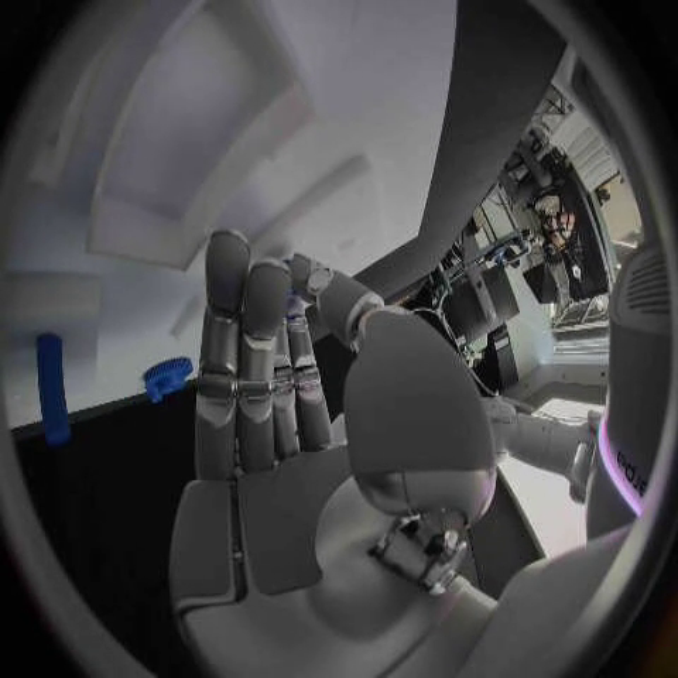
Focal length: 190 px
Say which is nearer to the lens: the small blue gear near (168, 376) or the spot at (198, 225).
the spot at (198, 225)

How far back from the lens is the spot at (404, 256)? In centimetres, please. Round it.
29 cm

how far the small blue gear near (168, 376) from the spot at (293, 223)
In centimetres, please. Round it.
20 cm

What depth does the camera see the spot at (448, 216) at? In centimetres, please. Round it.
21 cm

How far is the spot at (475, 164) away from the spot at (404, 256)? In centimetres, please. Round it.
17 cm

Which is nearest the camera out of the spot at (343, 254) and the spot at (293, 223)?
the spot at (293, 223)

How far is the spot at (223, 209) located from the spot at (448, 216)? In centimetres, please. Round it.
26 cm

